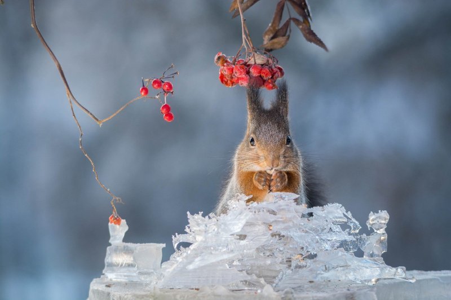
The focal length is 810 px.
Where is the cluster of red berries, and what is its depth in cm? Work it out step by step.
Location: (248, 73)
Edges: (215, 63), (282, 76)
Span in pixels = sqrt((282 - 215)**2 + (76 - 63)**2) = 68 px
True span ~ 5.7 cm
Depth = focal length * true span / span in pixels = 810 * 5.7 / 68 = 67.9 cm
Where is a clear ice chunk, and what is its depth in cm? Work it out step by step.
Location: (276, 247)
Edges: (163, 264), (386, 242)
Span in pixels = sqrt((386 - 163)**2 + (264 - 242)**2) = 224 px
True span ~ 16.4 cm
Depth = focal length * true span / span in pixels = 810 * 16.4 / 224 = 59.3 cm
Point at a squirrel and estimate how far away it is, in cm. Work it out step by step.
Location: (270, 157)
Edges: (257, 88), (273, 191)
Span in pixels = sqrt((273 - 257)**2 + (191 - 88)**2) = 104 px
True span ~ 9.7 cm
Depth = focal length * true span / span in pixels = 810 * 9.7 / 104 = 75.5 cm
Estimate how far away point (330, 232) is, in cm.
61.0
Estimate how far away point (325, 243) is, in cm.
59.9
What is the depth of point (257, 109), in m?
0.775
